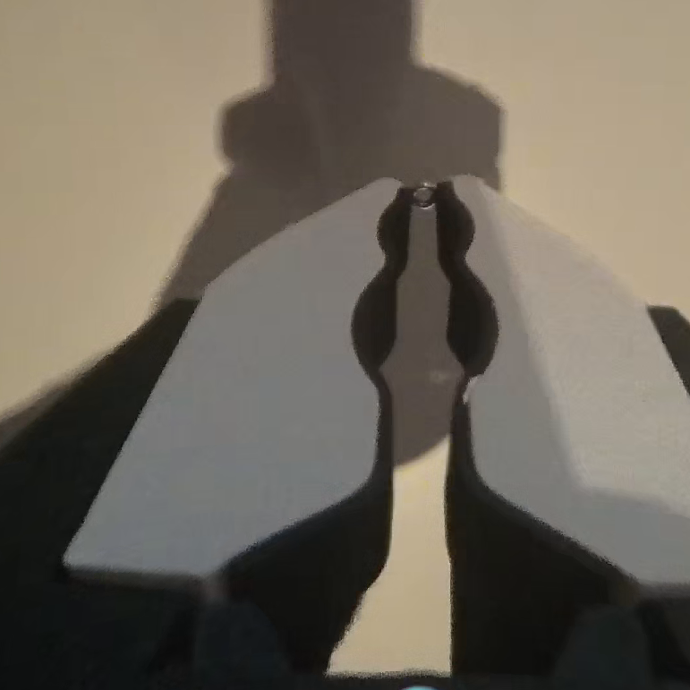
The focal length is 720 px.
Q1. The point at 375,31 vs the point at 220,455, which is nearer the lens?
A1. The point at 220,455

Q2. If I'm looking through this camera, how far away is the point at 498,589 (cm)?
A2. ~7.7 centimeters

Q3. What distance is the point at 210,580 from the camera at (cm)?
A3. ~6.8 centimeters

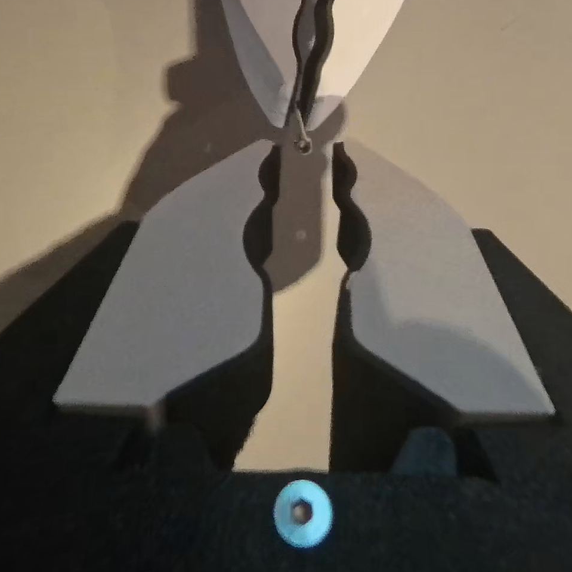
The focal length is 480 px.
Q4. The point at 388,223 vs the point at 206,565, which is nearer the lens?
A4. The point at 206,565

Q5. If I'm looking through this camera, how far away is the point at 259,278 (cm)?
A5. ~8.4 centimeters

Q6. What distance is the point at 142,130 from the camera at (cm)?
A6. ~26.3 centimeters

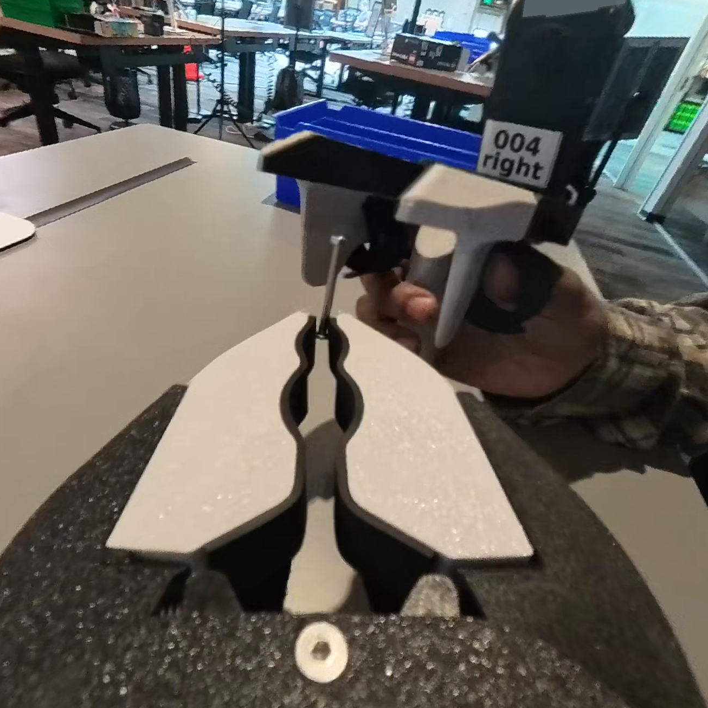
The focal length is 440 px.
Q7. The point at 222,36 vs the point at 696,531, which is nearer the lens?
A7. The point at 696,531

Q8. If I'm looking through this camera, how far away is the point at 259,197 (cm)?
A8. ~57.8 centimeters

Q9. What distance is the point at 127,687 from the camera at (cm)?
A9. ~4.5 centimeters

